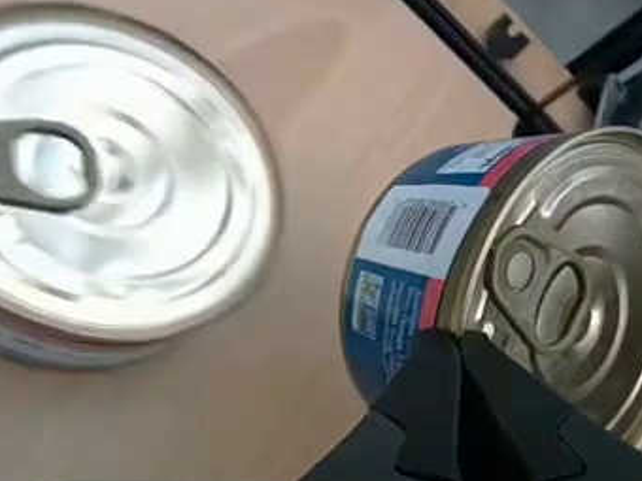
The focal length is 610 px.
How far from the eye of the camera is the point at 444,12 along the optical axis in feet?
1.254

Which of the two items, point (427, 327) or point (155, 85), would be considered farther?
point (155, 85)

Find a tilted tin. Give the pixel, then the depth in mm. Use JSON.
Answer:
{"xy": [571, 276], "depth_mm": 131}

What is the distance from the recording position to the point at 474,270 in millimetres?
107

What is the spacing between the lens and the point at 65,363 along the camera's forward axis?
0.165 m

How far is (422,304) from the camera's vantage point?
11.3 cm

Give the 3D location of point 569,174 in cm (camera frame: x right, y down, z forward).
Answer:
(5.2, -1.4, 12.3)

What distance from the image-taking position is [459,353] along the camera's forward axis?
9.3 cm

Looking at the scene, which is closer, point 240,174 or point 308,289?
point 240,174

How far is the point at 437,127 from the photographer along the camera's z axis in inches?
11.32

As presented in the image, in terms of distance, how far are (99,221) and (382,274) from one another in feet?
0.211

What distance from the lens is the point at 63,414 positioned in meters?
0.161

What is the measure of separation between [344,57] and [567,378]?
0.185 metres

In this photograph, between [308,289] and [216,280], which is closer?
[216,280]

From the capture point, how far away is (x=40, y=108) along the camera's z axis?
14.7 centimetres

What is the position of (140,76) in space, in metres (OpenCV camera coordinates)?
(-0.045, -0.042, 0.164)

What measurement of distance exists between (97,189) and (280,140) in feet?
0.334
